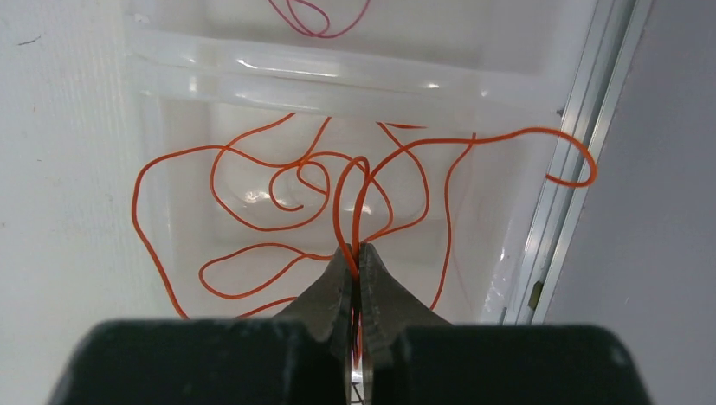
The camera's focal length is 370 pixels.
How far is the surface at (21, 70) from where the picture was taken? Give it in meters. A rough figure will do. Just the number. 0.21
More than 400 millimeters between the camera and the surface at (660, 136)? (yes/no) No.
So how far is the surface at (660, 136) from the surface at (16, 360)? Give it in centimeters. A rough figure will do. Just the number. 48
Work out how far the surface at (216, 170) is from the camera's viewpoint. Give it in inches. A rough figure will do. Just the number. 9
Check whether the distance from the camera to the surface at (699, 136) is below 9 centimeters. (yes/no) No.
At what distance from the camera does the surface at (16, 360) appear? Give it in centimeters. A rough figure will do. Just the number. 29
